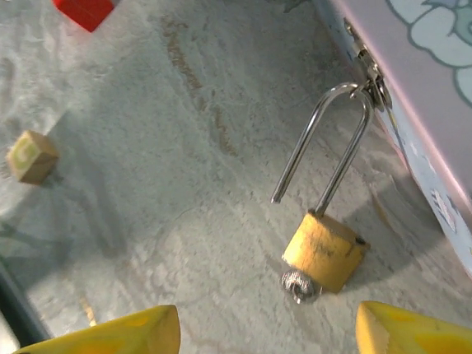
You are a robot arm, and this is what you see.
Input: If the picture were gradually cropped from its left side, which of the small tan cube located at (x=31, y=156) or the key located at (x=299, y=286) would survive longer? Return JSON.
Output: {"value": "the key"}
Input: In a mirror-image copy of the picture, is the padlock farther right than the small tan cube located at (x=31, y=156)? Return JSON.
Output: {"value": "no"}
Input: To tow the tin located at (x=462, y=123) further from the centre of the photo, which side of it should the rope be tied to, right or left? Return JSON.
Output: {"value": "right"}
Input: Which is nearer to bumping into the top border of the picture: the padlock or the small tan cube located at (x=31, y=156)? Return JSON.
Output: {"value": "the small tan cube"}
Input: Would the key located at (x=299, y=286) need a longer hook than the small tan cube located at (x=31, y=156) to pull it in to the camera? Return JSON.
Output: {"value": "no"}
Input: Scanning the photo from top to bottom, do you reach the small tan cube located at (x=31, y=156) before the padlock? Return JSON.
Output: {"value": "yes"}
